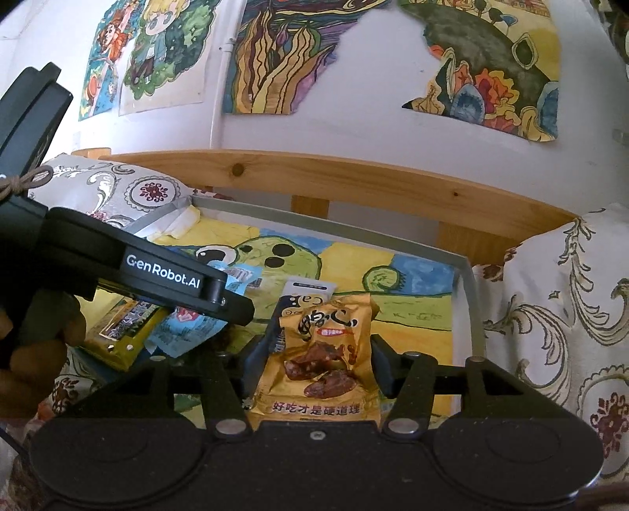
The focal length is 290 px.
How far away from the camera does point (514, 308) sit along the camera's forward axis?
187 millimetres

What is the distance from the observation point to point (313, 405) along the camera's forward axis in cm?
12.0

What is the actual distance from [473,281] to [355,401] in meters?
0.170

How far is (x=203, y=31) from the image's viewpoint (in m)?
0.375

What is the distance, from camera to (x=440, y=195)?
31.0 centimetres

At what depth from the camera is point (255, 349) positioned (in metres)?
0.108

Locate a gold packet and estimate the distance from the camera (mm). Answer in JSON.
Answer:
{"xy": [326, 350], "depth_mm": 134}

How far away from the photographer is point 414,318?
0.235 metres

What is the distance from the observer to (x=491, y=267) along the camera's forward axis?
0.291 metres

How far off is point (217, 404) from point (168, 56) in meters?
0.636

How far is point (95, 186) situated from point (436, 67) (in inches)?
19.13

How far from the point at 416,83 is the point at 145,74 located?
1.747 feet

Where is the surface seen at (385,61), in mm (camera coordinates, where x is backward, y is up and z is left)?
(-331, 297, -95)

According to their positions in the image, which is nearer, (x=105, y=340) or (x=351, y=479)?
(x=351, y=479)

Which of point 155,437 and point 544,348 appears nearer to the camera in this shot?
point 155,437

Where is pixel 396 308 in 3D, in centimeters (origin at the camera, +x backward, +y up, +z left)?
(-24.4, -3.2, -6.7)

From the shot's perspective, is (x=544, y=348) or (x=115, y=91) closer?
(x=544, y=348)

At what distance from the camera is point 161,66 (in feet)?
1.371
